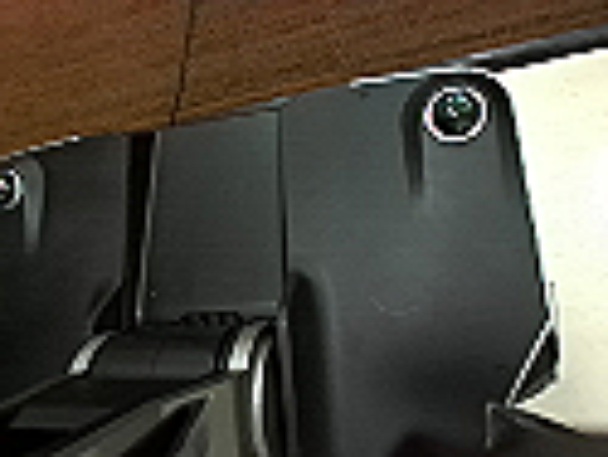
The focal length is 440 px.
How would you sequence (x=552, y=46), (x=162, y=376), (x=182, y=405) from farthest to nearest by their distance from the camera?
(x=552, y=46)
(x=162, y=376)
(x=182, y=405)

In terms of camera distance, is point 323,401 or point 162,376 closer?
point 162,376

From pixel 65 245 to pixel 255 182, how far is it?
239 millimetres

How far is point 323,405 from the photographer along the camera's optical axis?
1.319 ft

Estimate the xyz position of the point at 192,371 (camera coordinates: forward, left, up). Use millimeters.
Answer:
(349, 89, -115)

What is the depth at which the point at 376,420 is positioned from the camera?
0.394 metres

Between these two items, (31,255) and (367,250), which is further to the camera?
(31,255)

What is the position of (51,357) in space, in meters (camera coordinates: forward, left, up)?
(0.491, 0.286, -0.146)

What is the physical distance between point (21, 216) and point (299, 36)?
502mm

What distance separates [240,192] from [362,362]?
22.5 centimetres

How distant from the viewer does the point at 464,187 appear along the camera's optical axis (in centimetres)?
40.8

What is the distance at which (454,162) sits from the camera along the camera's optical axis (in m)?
0.412

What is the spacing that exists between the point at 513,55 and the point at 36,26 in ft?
3.136

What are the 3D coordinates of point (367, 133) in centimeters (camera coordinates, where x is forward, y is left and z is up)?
(43.7, -6.2, 9.4)

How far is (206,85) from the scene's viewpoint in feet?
2.596

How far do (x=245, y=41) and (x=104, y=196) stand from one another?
41.4cm

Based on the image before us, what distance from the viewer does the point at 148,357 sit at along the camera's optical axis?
36.4 centimetres

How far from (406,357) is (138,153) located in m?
0.379

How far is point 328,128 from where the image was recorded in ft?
1.472

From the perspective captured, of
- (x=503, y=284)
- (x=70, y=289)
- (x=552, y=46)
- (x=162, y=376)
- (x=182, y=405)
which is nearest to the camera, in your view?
(x=182, y=405)

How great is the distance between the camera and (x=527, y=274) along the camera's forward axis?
0.387 metres

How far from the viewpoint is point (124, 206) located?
0.501m

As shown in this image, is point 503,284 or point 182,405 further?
point 503,284
